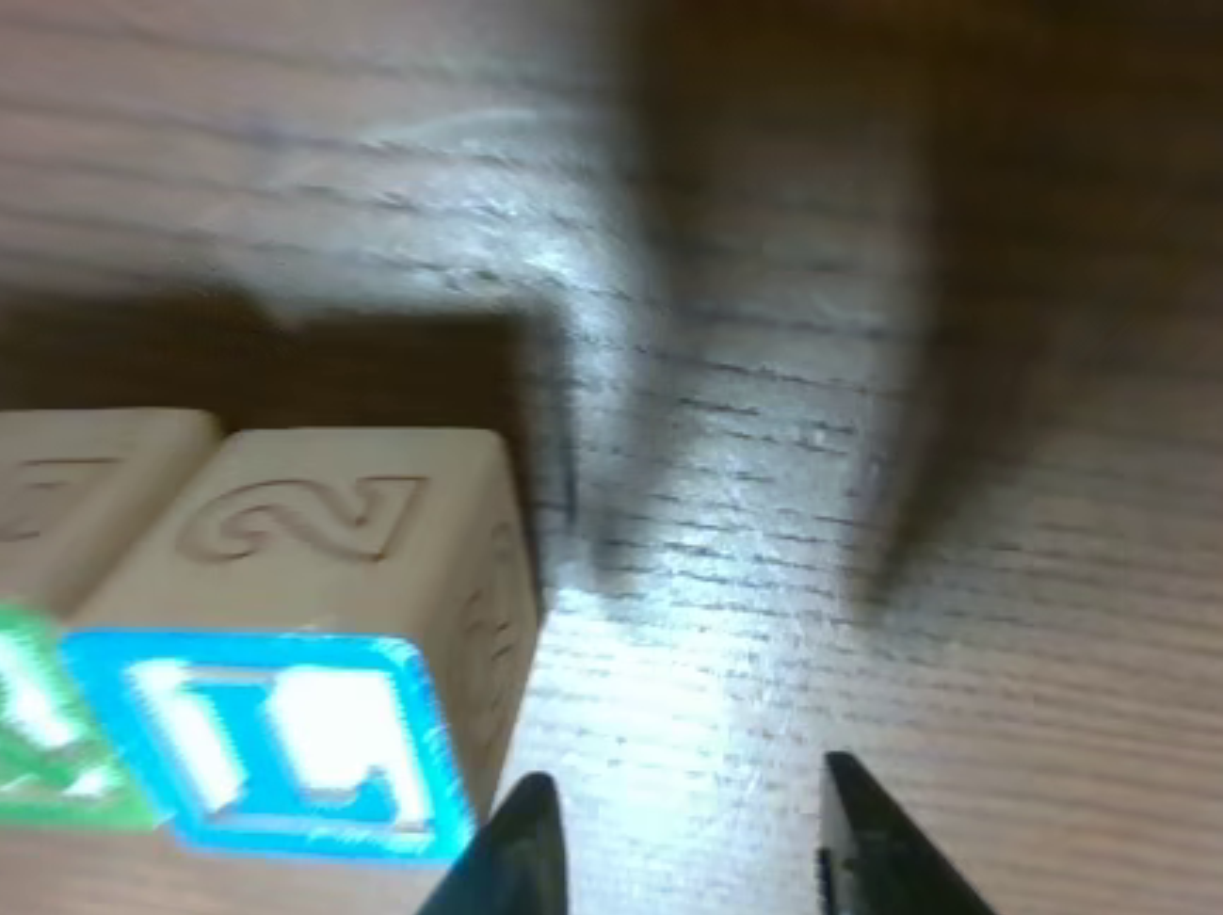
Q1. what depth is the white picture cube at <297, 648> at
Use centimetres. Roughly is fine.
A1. The white picture cube at <297, 648> lies at roughly 7 cm from the camera.

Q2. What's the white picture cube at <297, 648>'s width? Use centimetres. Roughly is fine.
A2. The white picture cube at <297, 648> has a width of 4 cm.

